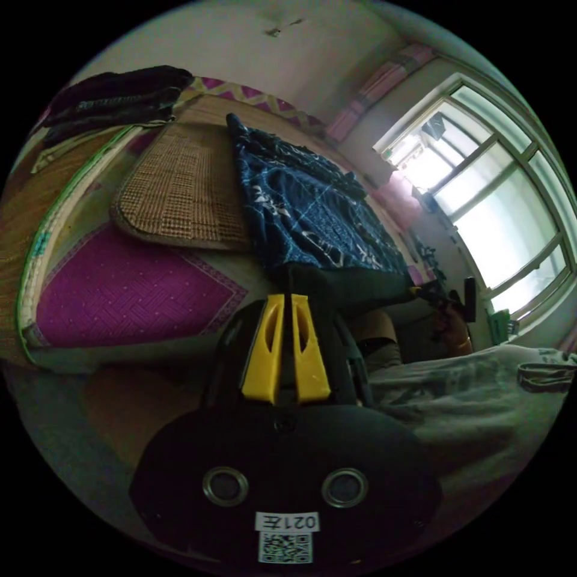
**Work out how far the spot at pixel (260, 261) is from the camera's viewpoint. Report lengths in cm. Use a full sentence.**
The camera's distance to the spot at pixel (260, 261) comes out to 26.8cm.

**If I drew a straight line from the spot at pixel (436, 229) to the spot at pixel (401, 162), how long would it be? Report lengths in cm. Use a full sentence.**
The spot at pixel (436, 229) and the spot at pixel (401, 162) are 113.2cm apart.

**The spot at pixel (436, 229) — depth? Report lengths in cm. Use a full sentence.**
Along the camera's viewing axis, the spot at pixel (436, 229) is 127.1cm out.

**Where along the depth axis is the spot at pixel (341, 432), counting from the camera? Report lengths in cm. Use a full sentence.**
The estimated depth of the spot at pixel (341, 432) from the camera is 4.3cm.

